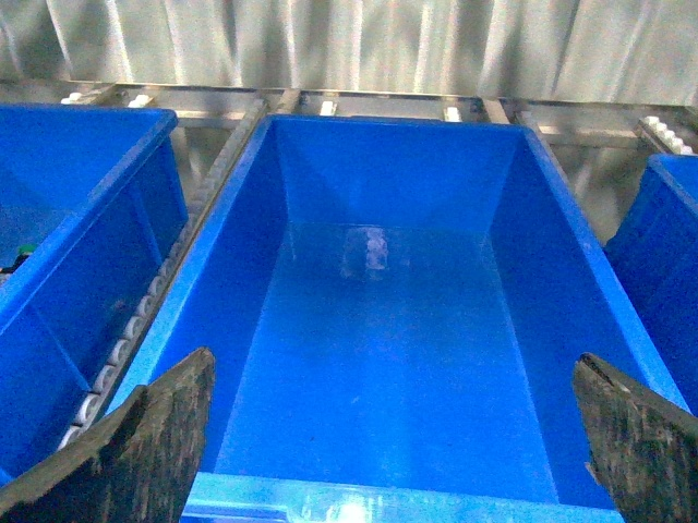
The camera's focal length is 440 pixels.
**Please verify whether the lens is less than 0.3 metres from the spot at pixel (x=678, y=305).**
no

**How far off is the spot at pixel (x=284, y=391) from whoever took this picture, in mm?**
approximately 466 millimetres

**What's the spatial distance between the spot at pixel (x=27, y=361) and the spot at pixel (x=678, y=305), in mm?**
approximately 614 millimetres

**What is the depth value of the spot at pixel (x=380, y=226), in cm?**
approximately 69.7 centimetres

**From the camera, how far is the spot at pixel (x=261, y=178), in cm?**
approximately 56.0 centimetres

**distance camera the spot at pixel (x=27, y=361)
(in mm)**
approximately 359 millimetres

